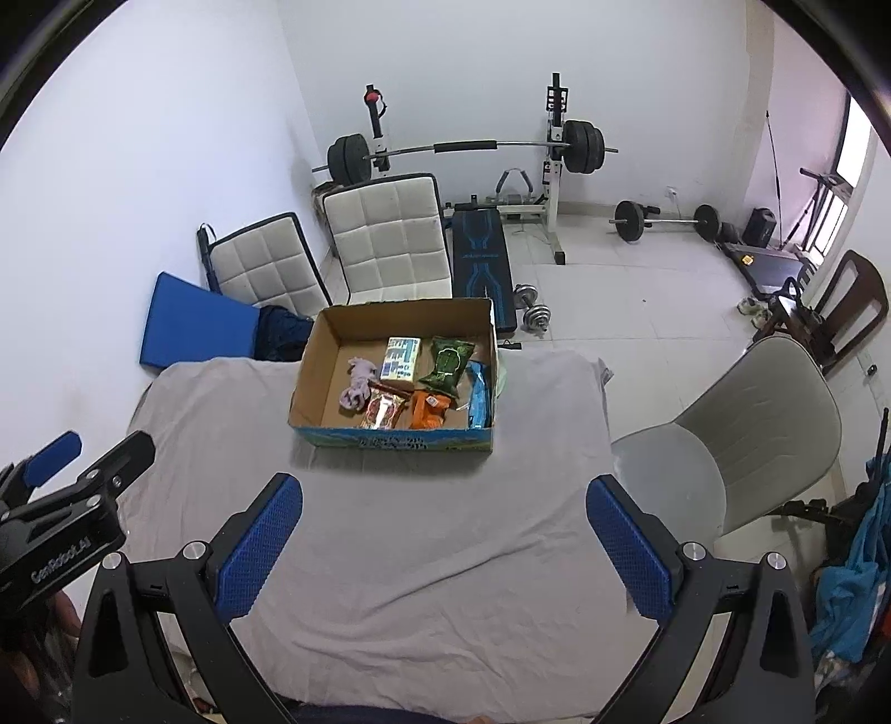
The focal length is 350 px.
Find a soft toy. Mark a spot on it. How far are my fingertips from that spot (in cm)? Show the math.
Where the fingertips would meet: pixel (448, 468), depth ≈ 12.9 cm
Soft toy: pixel (354, 398), depth ≈ 57.8 cm
Ahead = object depth - fingertip depth = 57.8 - 12.9 = 44.9 cm
Right of the fingertips ≈ -15.7 cm
Down from the fingertips ≈ 0.6 cm
Straight-line distance = √(ahead² + right² + down²) = √(44.9² + (-15.7)² + 0.6²) = 47.6 cm
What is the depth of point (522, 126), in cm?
160.4
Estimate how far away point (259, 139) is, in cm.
115.1
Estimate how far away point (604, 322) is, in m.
1.565
